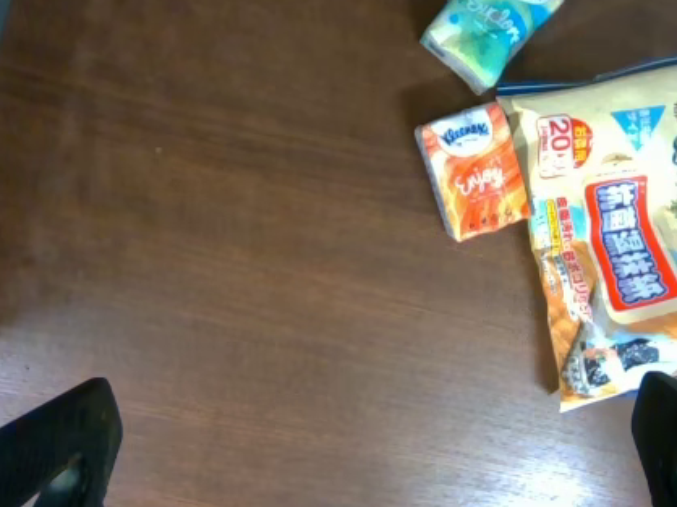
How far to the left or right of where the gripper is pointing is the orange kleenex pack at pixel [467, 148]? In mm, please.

52 mm to the right.

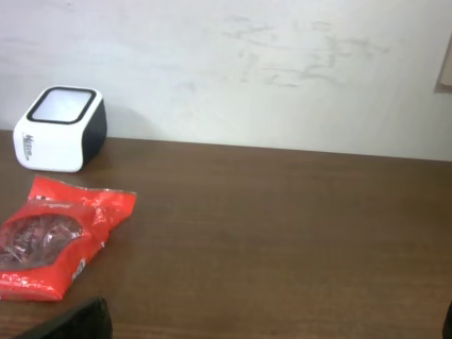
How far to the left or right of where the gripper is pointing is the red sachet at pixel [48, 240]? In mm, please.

209 mm to the left.

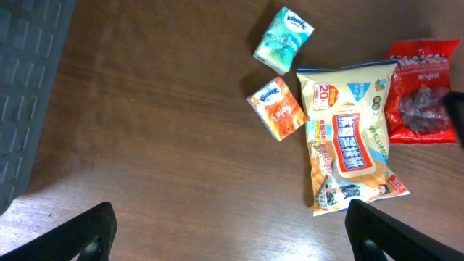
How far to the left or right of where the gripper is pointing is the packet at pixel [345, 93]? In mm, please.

156 mm to the right.

